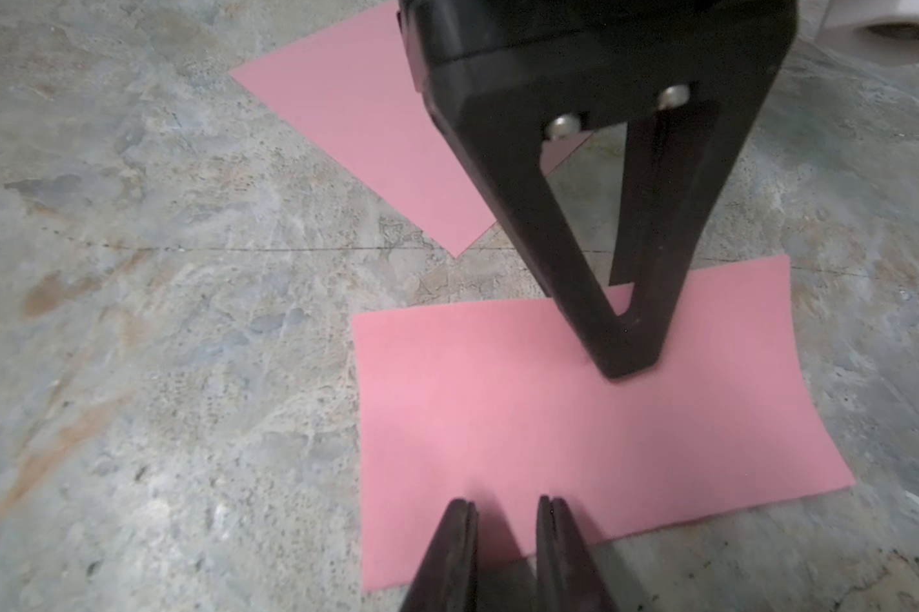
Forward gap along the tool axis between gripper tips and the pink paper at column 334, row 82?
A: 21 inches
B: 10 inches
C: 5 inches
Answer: C
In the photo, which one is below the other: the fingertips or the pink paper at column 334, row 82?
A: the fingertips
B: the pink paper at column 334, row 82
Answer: A
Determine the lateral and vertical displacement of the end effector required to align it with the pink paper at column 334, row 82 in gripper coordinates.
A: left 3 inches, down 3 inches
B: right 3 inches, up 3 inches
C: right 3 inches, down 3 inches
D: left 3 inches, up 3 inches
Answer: D
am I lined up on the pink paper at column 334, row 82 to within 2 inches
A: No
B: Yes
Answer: A
